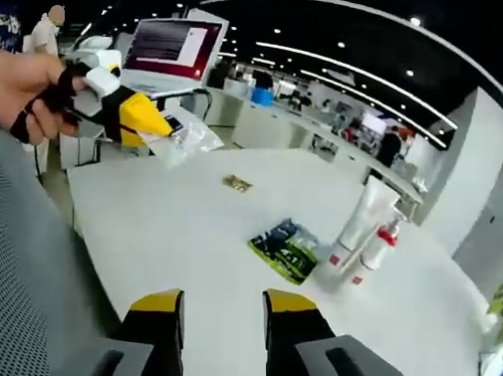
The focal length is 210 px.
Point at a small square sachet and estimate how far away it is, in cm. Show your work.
Position in the image: (237, 183)
Edge pixels: (223, 177), (248, 188)
Span in pixels = √((248 - 223)² + (188 - 177)²) = 27 px
Real span ≈ 7.1 cm
Distance from the camera = focal length · real span / span in pixels = 210 · 7.1 / 27 = 55.2 cm
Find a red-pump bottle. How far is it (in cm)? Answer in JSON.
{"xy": [375, 254], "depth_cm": 24.7}
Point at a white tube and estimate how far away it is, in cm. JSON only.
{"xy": [364, 214], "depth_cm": 26.9}
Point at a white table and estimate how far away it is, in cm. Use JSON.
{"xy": [202, 254], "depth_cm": 30.5}
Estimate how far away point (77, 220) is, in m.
0.281
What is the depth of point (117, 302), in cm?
19.9
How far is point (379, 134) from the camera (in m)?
3.708
